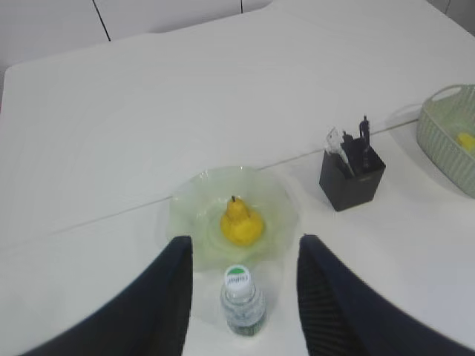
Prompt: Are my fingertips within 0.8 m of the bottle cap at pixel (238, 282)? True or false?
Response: True.

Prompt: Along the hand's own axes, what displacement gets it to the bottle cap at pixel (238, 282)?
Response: Left by 0.003 m; down by 0.201 m; forward by 0.241 m.

